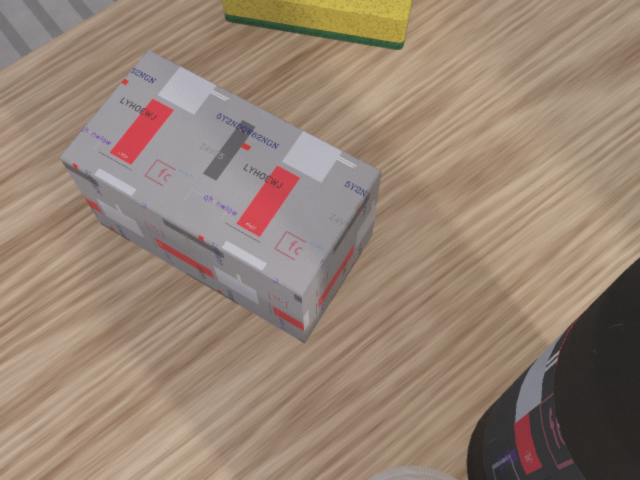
* **measured depth of the box at (226,192) (mm):** 340
* **larger camera distance the spot at (85,340) or the spot at (282,51):** spot at (282,51)
* **camera-to-spot at (356,74) distance (mm):** 451
* **distance camera to the spot at (199,208) (mm):** 337
* **the spot at (476,409) range from camera (mm):** 377
* **straight-line distance the box at (226,192) to the spot at (282,51) (mm):** 147
* **depth order the spot at (318,13) vs the spot at (319,246) - farther:** spot at (318,13)
* **the spot at (85,340) ↔ the spot at (319,246) distance (mm):** 138
